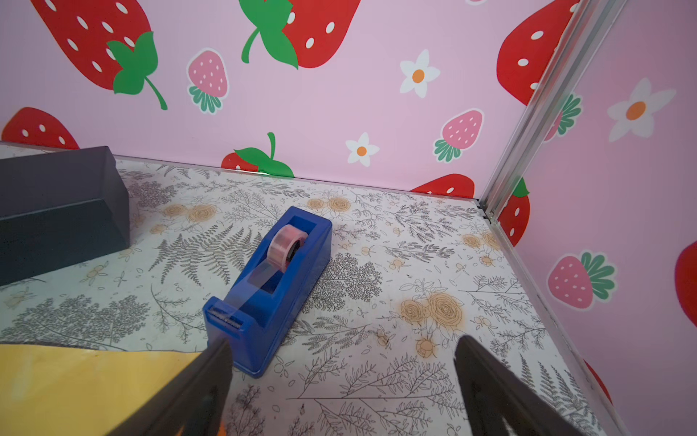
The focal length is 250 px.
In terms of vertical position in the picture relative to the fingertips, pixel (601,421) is further down.
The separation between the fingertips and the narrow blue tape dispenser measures 13.2 cm.
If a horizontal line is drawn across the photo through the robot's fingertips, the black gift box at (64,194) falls above it.
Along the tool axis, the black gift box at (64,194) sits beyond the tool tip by 18.7 cm.
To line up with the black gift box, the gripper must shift left.
